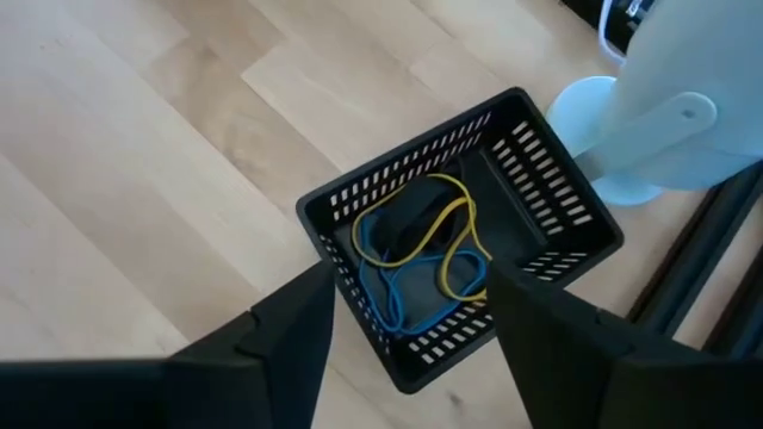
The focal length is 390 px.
- jaw tip to the small black basket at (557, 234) distance: 18.4 centimeters
